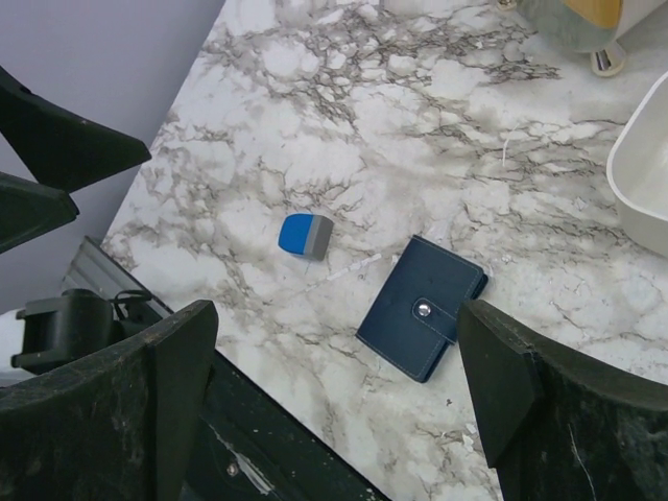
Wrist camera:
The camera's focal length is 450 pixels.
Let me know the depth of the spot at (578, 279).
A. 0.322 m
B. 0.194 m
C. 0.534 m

A

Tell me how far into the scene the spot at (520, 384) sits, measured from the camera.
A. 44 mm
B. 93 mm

B

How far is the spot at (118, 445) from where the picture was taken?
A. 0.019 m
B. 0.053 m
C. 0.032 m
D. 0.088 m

D

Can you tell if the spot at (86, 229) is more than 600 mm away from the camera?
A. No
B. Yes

B

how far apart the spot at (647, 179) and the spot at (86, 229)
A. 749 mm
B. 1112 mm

A

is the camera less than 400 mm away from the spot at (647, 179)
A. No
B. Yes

B

